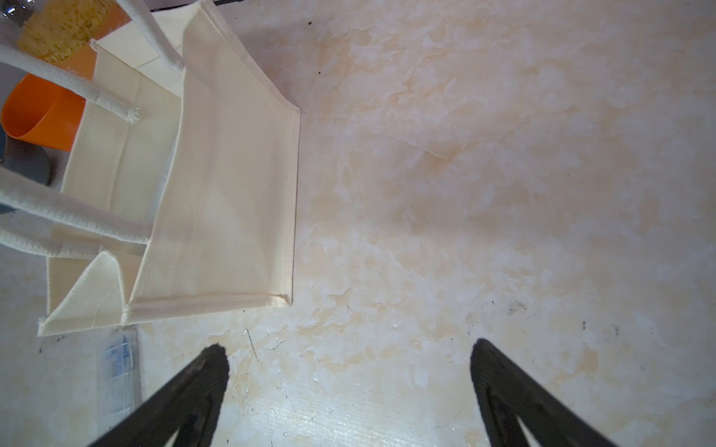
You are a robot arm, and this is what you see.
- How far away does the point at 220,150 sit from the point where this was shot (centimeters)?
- Close to 20.6 centimeters.
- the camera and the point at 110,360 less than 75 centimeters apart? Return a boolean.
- true
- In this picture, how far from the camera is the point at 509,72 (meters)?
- 0.291 meters or so.
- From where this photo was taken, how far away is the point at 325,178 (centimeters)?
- 31.1 centimeters from the camera.
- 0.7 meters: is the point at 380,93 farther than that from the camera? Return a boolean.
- false
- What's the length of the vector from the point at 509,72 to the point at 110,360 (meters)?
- Somewhere around 0.579 meters.
